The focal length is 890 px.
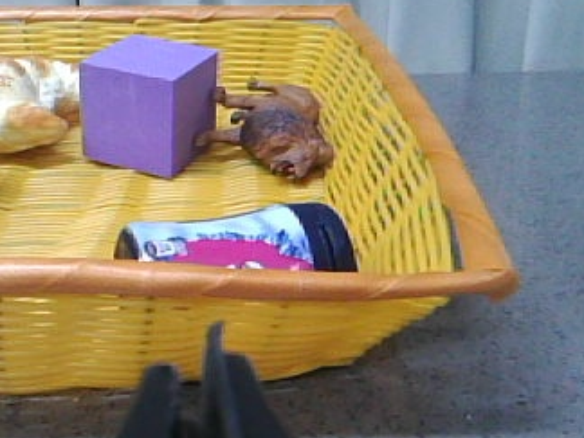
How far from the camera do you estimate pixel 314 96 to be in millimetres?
546

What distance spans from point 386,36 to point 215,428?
0.705 meters

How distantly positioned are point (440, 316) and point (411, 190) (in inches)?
2.10

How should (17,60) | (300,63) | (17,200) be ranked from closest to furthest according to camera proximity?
(17,200)
(17,60)
(300,63)

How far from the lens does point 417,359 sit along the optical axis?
34.0cm

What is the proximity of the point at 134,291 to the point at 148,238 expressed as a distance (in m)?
0.048

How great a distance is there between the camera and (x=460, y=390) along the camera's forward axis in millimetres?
322

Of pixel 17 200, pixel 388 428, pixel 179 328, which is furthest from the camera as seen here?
pixel 17 200

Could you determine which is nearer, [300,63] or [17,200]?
[17,200]

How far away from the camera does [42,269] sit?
249mm

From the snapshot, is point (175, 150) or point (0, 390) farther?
point (175, 150)

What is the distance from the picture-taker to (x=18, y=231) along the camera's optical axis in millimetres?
426

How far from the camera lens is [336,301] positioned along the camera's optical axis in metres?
0.272

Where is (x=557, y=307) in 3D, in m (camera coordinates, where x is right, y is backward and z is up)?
(0.107, -0.382, -0.036)

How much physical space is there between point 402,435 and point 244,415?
0.210 meters

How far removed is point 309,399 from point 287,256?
0.050 m

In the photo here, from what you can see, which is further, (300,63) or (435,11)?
(435,11)

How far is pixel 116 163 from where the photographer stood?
19.70 inches

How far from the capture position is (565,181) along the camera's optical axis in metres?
0.527

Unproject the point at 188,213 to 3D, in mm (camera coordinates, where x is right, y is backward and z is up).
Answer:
(-53, -451, 3)

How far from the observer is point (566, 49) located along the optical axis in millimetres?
789

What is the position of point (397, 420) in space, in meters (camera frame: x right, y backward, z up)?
(0.034, -0.303, -0.066)

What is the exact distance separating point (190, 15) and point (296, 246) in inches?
13.05
